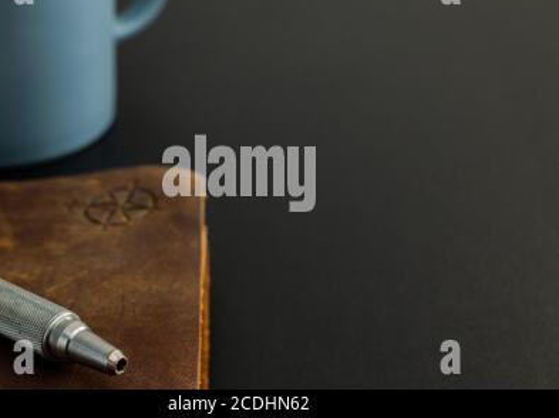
Input: Depth of the knurled metal grip @ <7, 309> from the viewer? [inches]
Output: Close to 13.8 inches.
Input: How long is the embossed emblem on leather? [inches]
Output: Probably 0.8 inches.
